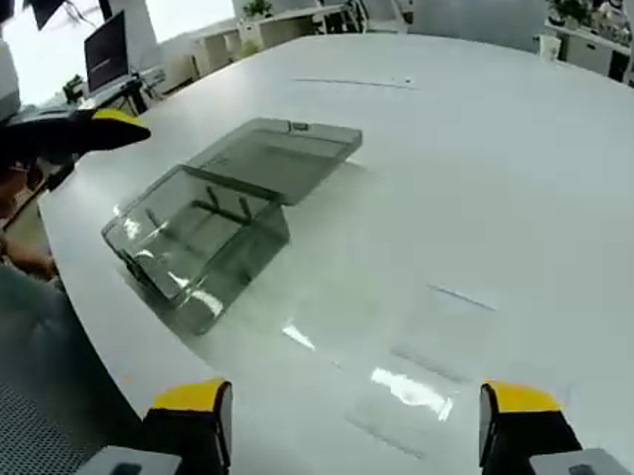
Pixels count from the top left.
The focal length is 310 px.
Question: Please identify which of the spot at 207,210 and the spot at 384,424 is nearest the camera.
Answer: The spot at 384,424.

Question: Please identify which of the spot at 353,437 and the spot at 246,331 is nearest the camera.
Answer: The spot at 353,437.

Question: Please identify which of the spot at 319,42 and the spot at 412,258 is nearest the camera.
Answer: The spot at 412,258.

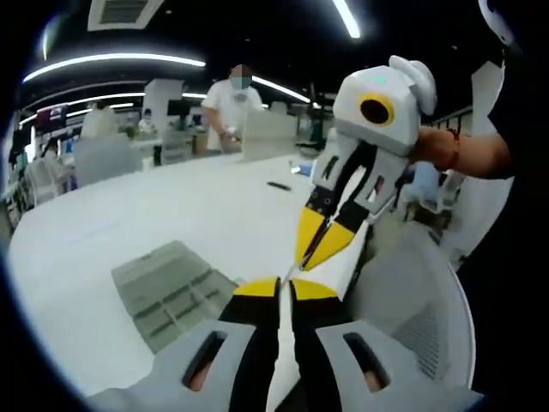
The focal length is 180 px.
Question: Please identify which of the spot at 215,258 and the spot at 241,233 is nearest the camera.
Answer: The spot at 215,258.

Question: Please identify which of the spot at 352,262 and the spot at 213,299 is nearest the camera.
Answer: The spot at 213,299.

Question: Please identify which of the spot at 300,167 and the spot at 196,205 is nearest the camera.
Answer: The spot at 196,205.

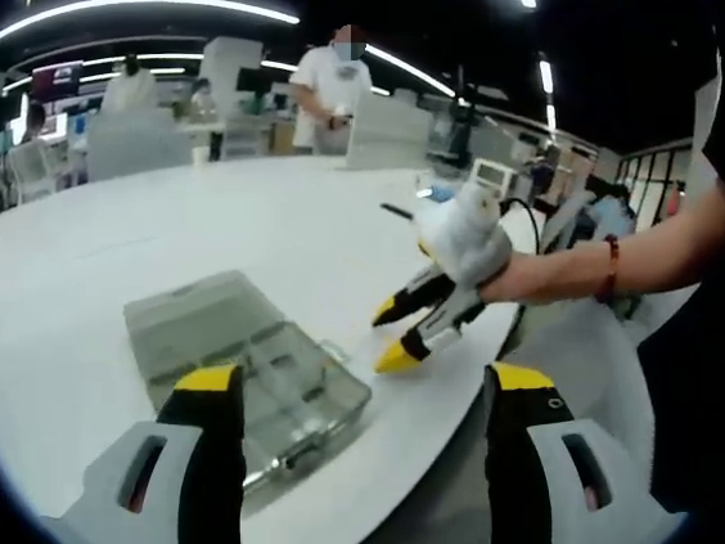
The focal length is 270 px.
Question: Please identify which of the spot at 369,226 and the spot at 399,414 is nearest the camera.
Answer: The spot at 399,414.

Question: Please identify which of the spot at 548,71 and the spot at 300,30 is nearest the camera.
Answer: The spot at 548,71.

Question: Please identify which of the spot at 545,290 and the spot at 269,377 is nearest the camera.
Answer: The spot at 545,290.

